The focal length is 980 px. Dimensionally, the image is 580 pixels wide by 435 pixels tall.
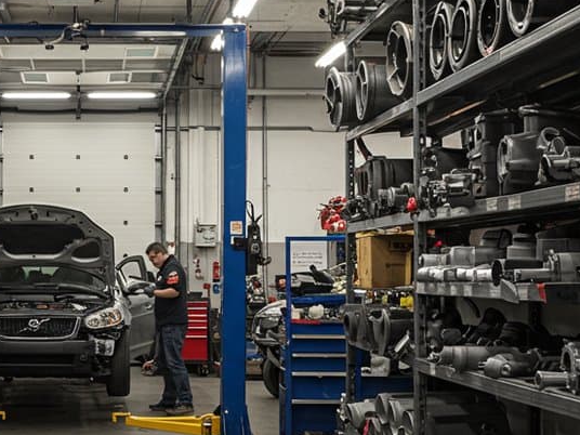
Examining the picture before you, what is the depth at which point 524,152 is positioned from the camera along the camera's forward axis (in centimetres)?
353

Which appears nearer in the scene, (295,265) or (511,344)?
(511,344)

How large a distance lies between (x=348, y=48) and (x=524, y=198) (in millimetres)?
2288

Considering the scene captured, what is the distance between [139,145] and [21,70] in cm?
418

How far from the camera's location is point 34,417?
9.76 metres

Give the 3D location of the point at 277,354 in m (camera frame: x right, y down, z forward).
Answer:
(-0.14, 1.51, 10.85)

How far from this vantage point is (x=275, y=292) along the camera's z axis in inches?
625

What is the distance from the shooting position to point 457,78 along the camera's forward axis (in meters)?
3.87

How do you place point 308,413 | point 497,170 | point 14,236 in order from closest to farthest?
point 497,170
point 308,413
point 14,236

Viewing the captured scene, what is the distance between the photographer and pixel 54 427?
9136mm

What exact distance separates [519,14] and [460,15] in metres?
0.58

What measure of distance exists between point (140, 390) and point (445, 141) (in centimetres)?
696

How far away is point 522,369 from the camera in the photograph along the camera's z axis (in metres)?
3.63

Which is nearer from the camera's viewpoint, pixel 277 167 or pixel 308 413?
pixel 308 413

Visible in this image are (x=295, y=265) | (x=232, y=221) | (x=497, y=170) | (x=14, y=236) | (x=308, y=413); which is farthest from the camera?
(x=295, y=265)

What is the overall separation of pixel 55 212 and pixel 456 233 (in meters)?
6.00

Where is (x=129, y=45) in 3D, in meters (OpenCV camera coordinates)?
(-1.90, -2.03, 11.55)

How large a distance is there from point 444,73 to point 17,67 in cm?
954

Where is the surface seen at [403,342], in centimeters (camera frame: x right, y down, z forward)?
(52, 59, 474)

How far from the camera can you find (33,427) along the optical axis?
29.9 feet

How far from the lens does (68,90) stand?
1450 centimetres

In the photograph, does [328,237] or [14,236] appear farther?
[14,236]

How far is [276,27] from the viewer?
49.7 ft
